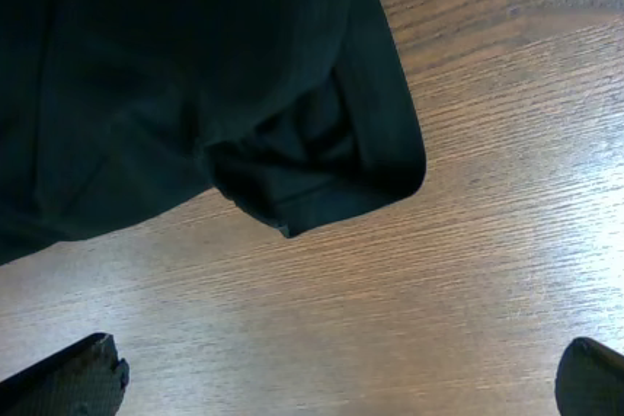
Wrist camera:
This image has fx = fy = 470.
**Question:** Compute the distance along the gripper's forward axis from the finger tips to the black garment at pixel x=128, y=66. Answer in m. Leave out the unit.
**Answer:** 0.140

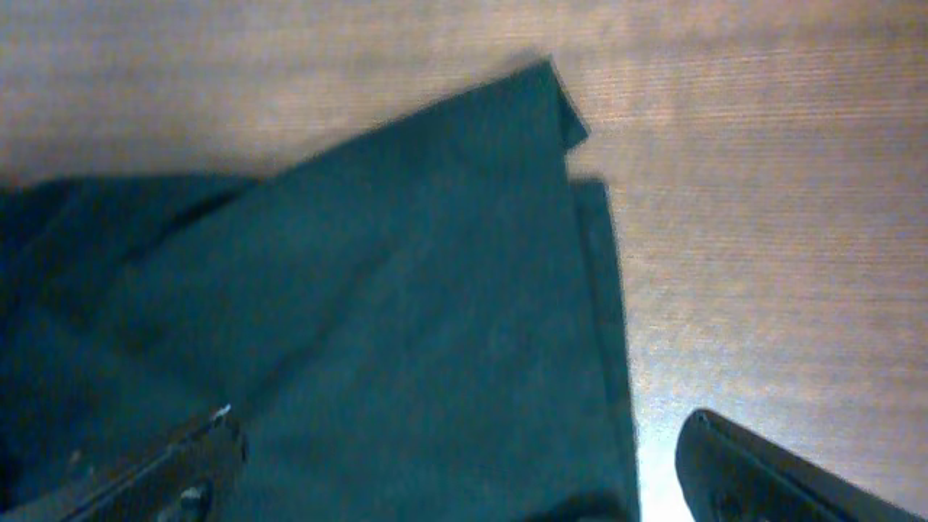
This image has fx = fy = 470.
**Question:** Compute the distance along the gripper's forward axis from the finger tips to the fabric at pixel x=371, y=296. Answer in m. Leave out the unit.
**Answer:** 0.152

